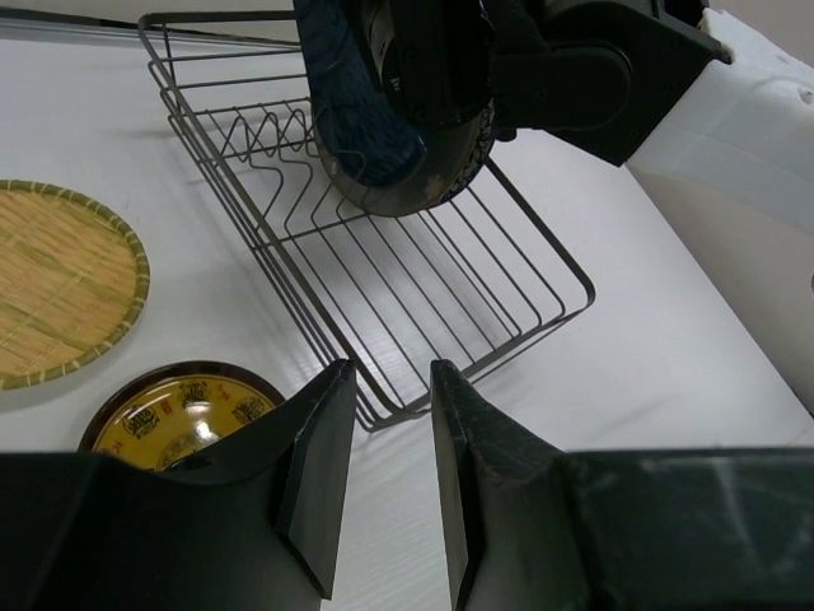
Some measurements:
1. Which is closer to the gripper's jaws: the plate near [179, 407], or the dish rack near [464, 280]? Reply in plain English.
Go with the plate.
